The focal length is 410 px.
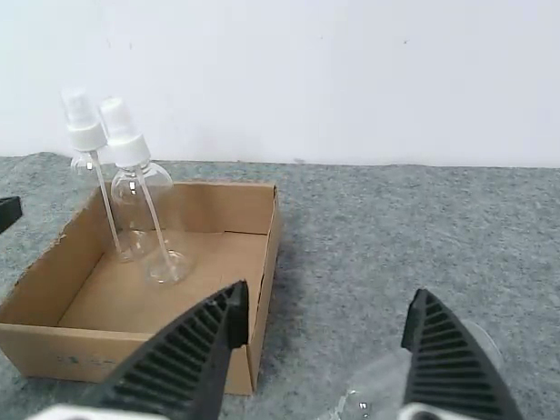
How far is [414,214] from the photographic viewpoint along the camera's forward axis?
1.558 ft

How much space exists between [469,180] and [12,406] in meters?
0.531

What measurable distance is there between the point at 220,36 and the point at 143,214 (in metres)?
0.253

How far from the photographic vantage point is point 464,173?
0.540 metres

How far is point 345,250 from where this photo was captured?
1.406 ft

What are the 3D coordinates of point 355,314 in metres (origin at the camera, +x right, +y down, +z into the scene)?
(0.067, 0.091, 0.359)

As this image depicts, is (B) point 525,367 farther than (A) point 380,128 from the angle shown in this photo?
No

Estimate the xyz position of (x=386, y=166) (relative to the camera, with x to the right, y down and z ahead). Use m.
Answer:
(0.149, -0.060, 0.568)

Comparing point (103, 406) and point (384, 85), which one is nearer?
point (103, 406)

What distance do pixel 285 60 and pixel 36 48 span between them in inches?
12.67

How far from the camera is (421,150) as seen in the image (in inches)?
22.78

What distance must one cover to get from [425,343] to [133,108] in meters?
0.561

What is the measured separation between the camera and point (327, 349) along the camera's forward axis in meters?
0.330

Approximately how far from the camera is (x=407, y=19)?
473mm

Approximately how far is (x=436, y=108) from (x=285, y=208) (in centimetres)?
24.2

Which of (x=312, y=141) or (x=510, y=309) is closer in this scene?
(x=510, y=309)

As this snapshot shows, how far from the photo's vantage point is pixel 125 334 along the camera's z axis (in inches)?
11.16

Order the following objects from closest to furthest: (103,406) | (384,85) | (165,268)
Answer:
(103,406)
(165,268)
(384,85)

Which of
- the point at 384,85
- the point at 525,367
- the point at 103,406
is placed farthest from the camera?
the point at 384,85

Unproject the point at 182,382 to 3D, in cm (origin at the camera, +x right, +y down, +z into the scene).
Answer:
(-2.1, 3.6, 8.7)

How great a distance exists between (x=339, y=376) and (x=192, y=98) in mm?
409

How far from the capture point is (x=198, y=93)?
555mm

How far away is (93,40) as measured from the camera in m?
0.519
